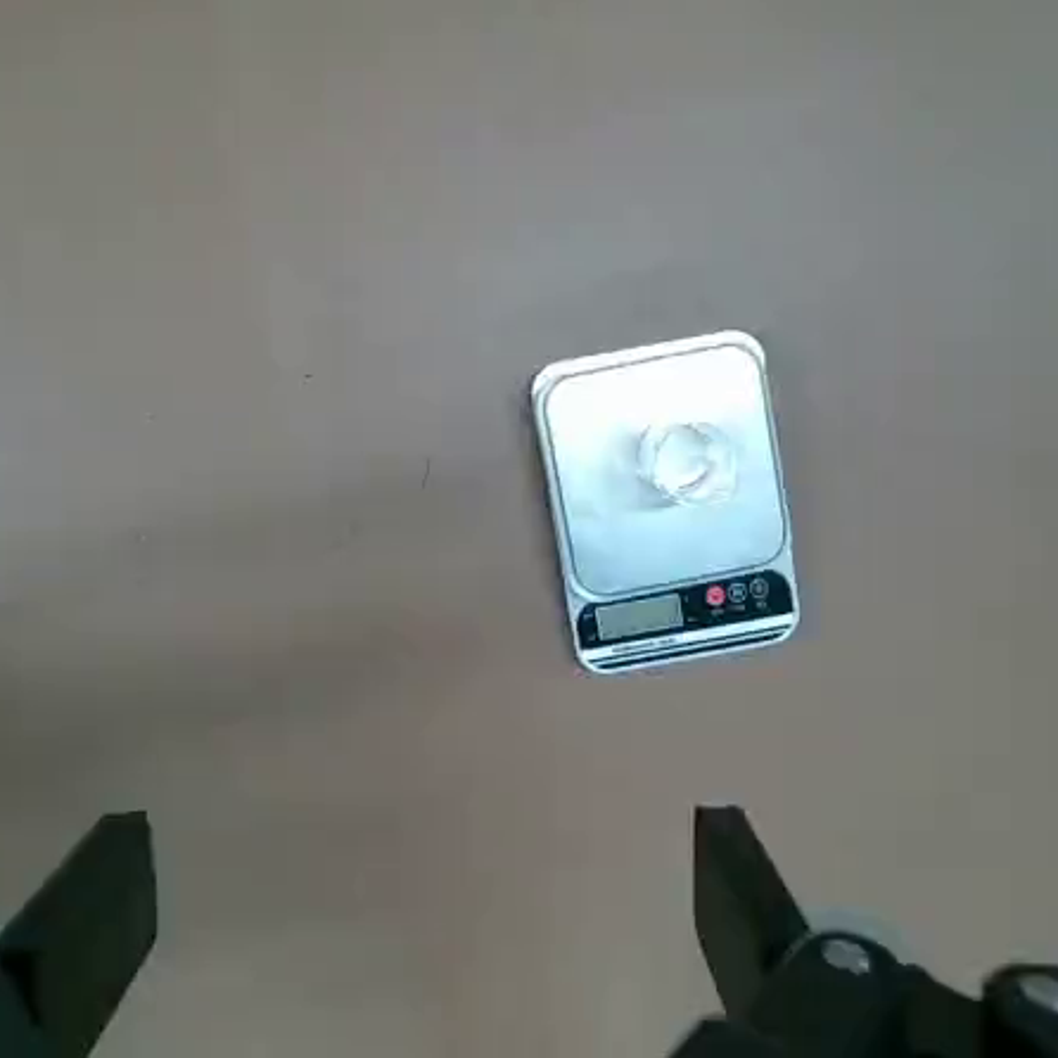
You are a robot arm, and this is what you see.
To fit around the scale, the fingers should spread 14.2 centimeters.
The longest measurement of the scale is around 20.1 centimeters.
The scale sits 56.1 centimeters from the camera.
